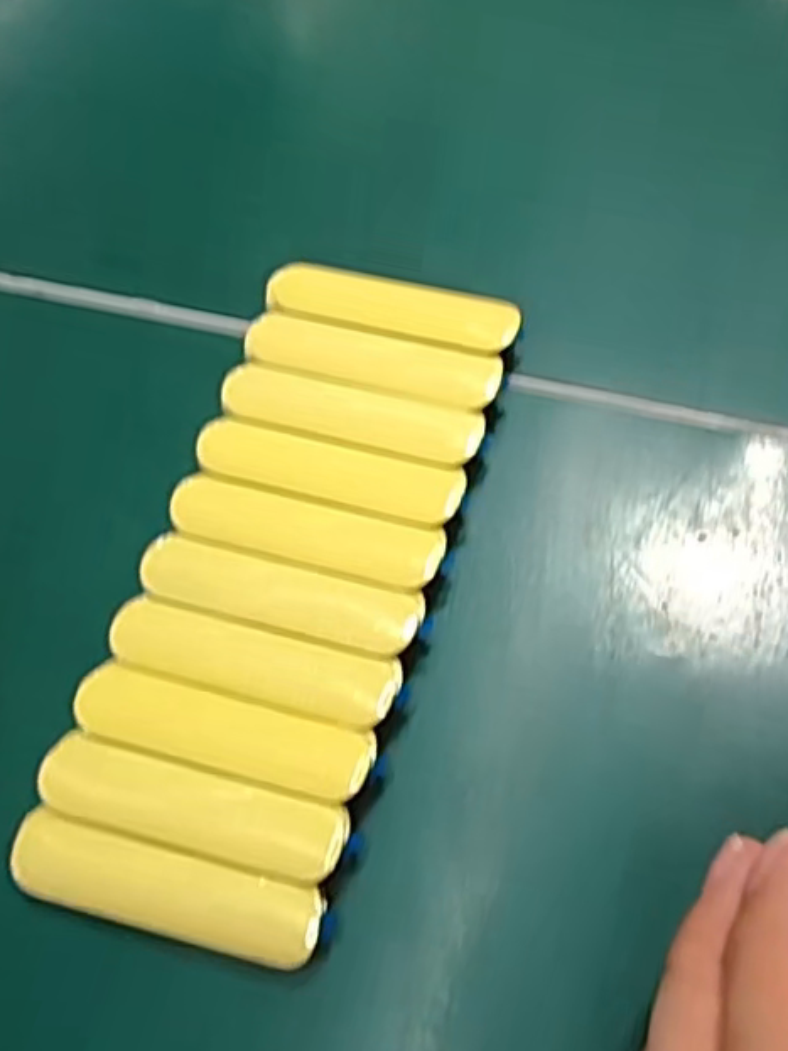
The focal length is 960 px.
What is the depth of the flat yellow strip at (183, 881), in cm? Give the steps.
Edge pixels: (10, 847), (318, 942)
Real span ~ 6.2 cm
Apparent span = sqrt((318 - 10)**2 + (942 - 847)**2) = 322 px
Depth = focal length * real span / apparent span = 960 * 6.2 / 322 = 18.5 cm
